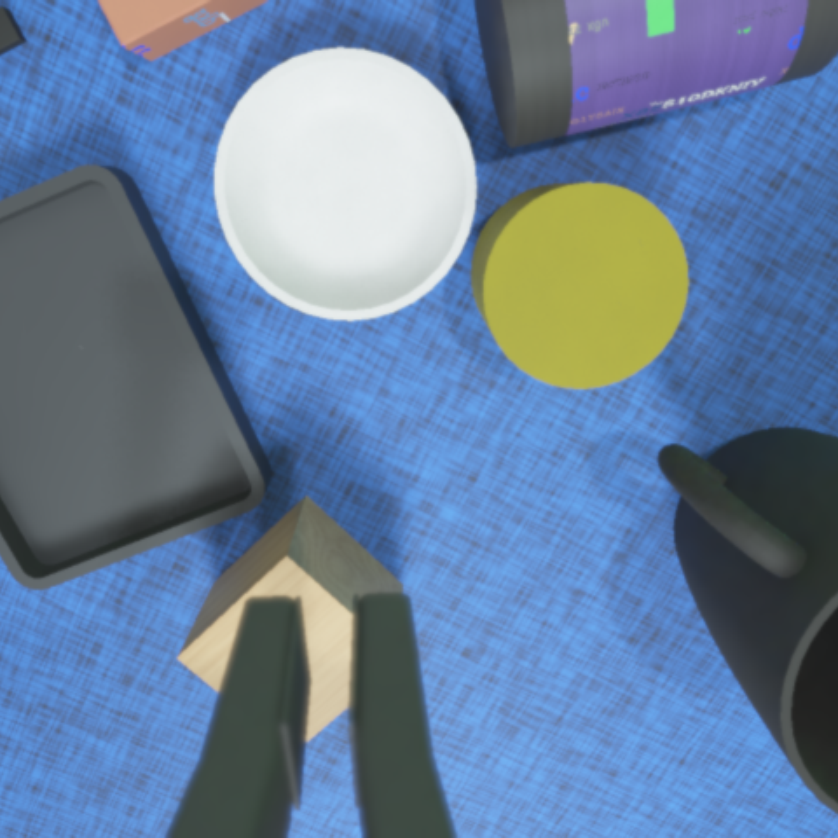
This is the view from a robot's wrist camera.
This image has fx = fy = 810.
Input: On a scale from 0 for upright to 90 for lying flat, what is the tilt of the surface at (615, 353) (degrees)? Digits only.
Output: 90
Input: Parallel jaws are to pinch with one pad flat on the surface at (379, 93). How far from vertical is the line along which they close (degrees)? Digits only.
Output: 39
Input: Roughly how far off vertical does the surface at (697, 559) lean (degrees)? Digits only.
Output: 5
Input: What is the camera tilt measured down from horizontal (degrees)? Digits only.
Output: 74
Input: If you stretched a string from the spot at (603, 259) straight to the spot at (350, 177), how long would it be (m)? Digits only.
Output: 0.088
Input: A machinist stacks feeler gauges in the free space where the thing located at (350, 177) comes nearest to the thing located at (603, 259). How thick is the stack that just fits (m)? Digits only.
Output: 0.005
